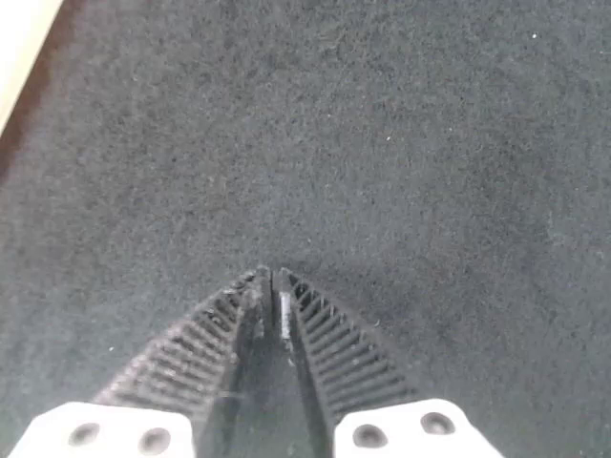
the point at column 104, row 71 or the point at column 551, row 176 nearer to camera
The point at column 104, row 71 is nearer.
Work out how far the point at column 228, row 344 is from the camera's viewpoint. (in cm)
Maybe 9.5 centimetres.
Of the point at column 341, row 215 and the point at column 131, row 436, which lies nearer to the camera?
The point at column 131, row 436, I think.
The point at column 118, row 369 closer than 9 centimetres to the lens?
no
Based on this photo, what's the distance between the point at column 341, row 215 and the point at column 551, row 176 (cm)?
Around 7.6 centimetres.
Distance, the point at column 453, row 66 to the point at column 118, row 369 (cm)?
Somewhere around 14.2 centimetres.
